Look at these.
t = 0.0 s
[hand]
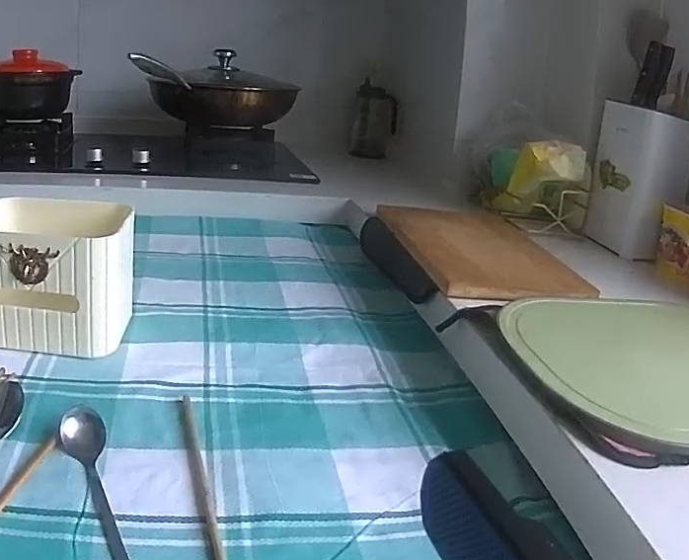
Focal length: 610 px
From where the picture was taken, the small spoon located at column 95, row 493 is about 38 cm away.
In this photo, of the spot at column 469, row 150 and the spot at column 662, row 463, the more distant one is the spot at column 469, row 150.
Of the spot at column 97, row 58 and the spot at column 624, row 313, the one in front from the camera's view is the spot at column 624, row 313.
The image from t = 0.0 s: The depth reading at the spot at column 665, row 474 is 41 cm.
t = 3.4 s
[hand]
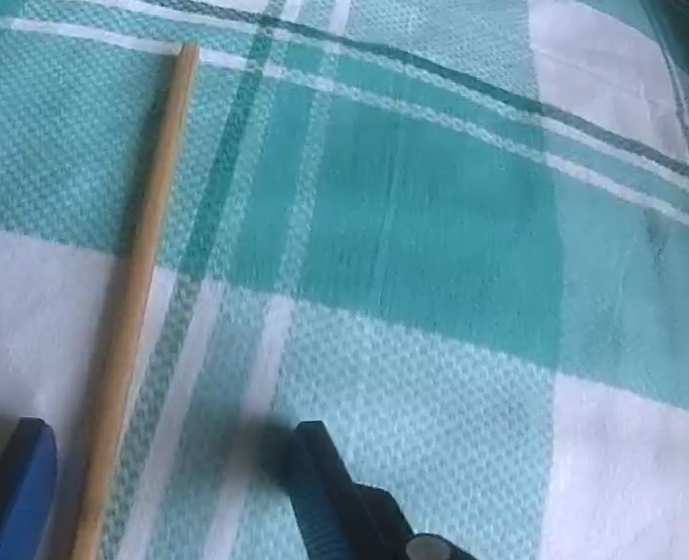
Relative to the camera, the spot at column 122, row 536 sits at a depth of 11 cm.
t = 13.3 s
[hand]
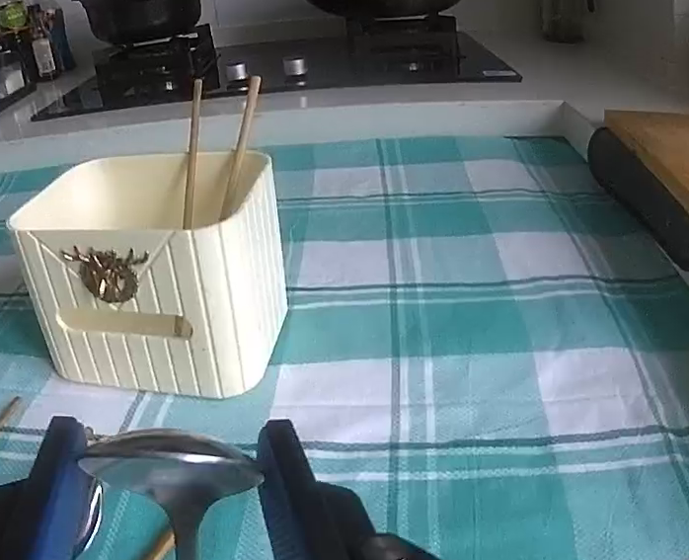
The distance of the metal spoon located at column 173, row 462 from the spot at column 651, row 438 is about 33 cm.
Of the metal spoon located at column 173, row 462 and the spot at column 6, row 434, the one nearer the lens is the metal spoon located at column 173, row 462.
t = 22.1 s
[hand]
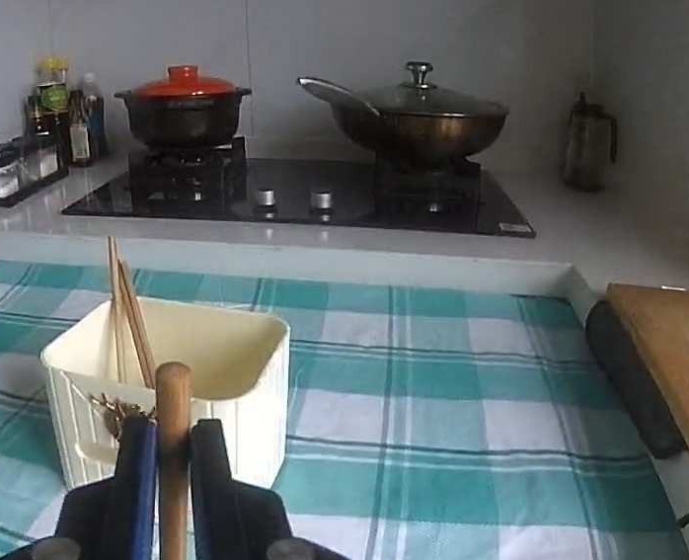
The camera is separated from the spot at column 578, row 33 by 122 cm.
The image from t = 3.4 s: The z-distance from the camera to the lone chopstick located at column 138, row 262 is 13 cm.
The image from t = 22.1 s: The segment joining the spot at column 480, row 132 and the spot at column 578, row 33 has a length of 51 cm.
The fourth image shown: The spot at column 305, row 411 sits 57 cm from the camera.
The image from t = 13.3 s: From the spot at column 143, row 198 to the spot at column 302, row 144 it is 35 cm.
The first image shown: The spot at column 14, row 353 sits 53 cm from the camera.
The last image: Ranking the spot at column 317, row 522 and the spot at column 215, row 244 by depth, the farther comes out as the spot at column 215, row 244.
